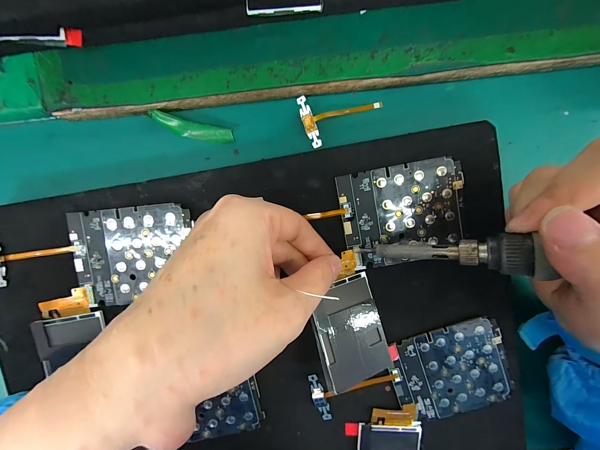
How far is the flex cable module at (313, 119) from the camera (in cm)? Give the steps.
Endpoints: (313, 147), (382, 103)
True size ~ 5.7 cm
Size in the image = sqrt((382 - 313)**2 + (147 - 103)**2) = 82 px
Focal length ~ 260 px
Distance = focal length * true size / size in the image = 260 * 5.7 / 82 = 18.1 cm
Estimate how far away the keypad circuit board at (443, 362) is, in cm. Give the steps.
Endpoints: (393, 387), (506, 355)
True size ~ 7.9 cm
Size in the image = sqrt((506 - 393)**2 + (387 - 355)**2) = 117 px
Distance = focal length * true size / size in the image = 260 * 7.9 / 117 = 17.6 cm
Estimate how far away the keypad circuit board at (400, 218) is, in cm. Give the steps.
Endpoints: (342, 224), (462, 201)
True size ~ 7.7 cm
Size in the image = sqrt((462 - 342)**2 + (224 - 201)**2) = 122 px
Distance = focal length * true size / size in the image = 260 * 7.7 / 122 = 16.4 cm
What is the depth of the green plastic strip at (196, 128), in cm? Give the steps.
Endpoints: (148, 115), (234, 138)
True size ~ 6.2 cm
Size in the image = sqrt((234 - 148)**2 + (138 - 115)**2) = 89 px
Distance = focal length * true size / size in the image = 260 * 6.2 / 89 = 18.1 cm
